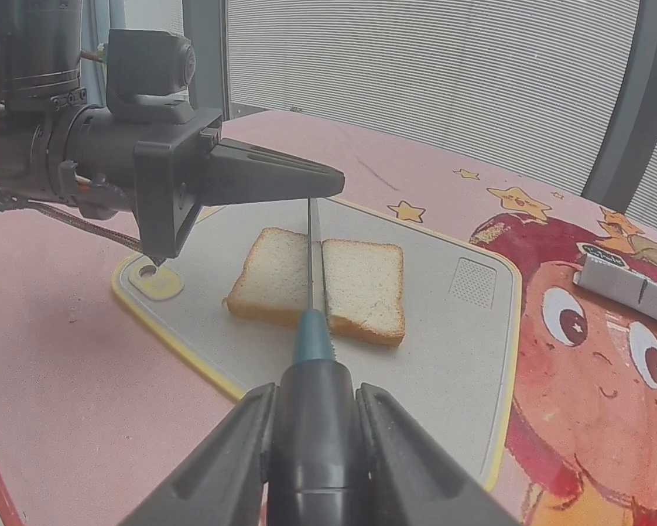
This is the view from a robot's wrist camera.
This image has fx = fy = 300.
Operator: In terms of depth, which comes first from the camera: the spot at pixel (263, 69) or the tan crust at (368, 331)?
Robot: tan crust at (368, 331)
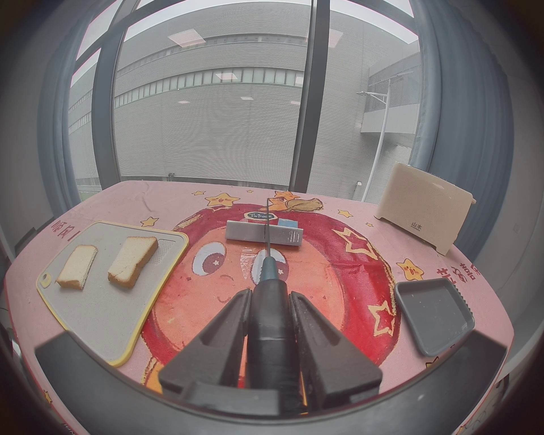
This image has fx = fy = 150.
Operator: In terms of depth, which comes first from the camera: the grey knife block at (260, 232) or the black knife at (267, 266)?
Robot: black knife
